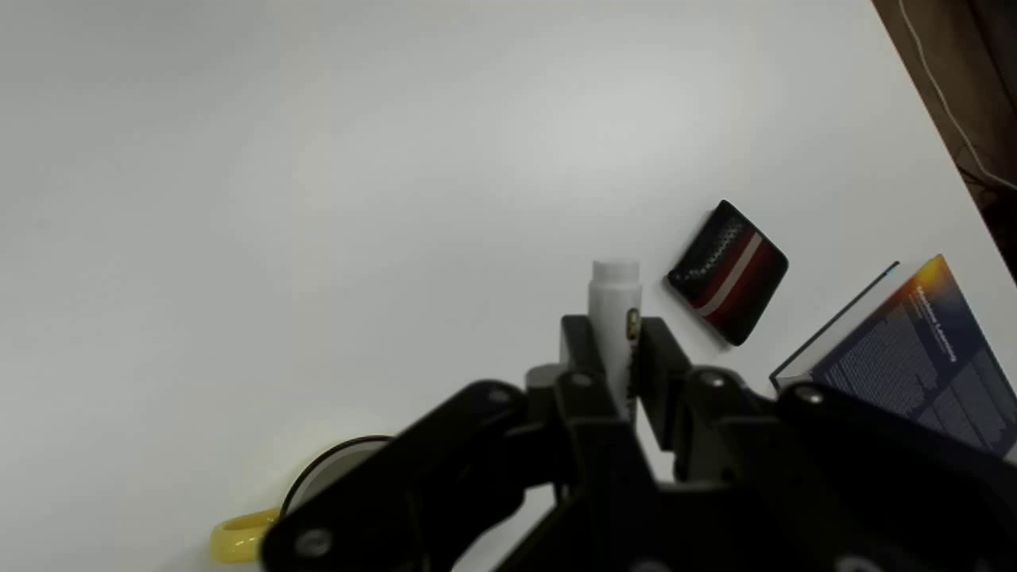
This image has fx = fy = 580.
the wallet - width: 3 inches
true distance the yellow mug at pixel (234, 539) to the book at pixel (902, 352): 22 inches
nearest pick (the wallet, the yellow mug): The yellow mug
